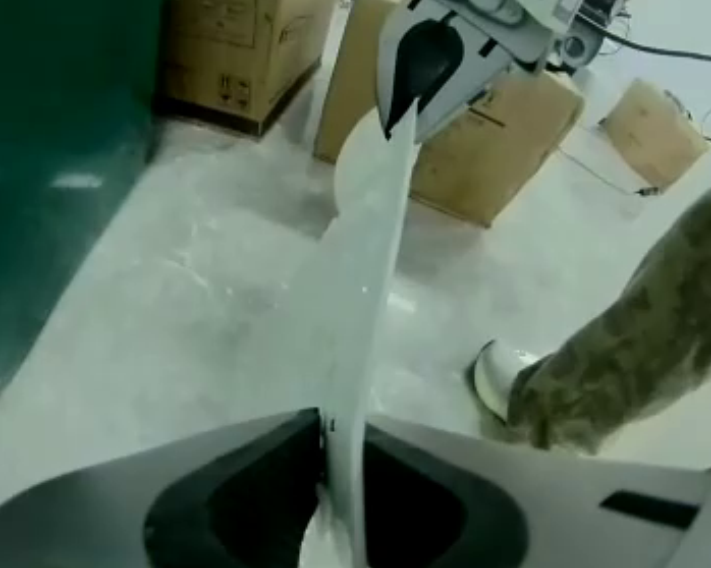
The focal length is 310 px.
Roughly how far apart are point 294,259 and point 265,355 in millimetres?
219

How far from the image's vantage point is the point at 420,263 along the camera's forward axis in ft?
2.50

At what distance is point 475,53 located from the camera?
0.18 m

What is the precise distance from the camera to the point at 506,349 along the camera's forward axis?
2.096ft

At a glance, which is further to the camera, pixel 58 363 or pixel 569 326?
pixel 569 326

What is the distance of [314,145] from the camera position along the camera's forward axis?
80.9cm

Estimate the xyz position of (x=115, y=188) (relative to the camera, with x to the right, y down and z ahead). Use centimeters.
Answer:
(-49.5, -19.2, 50.6)

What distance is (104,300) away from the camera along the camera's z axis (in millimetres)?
471

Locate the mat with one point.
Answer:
[363, 239]

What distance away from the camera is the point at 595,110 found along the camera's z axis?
6.962 ft

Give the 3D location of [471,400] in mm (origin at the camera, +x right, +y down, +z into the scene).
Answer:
(244, 244, 620)

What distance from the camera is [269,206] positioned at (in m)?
0.70

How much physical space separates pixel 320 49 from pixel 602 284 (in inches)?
56.33

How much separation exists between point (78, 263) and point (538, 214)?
1.40 metres

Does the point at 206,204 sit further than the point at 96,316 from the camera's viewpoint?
Yes

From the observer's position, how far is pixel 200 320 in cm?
52.2

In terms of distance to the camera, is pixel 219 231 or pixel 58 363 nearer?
pixel 58 363

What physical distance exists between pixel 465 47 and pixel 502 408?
63.1 centimetres
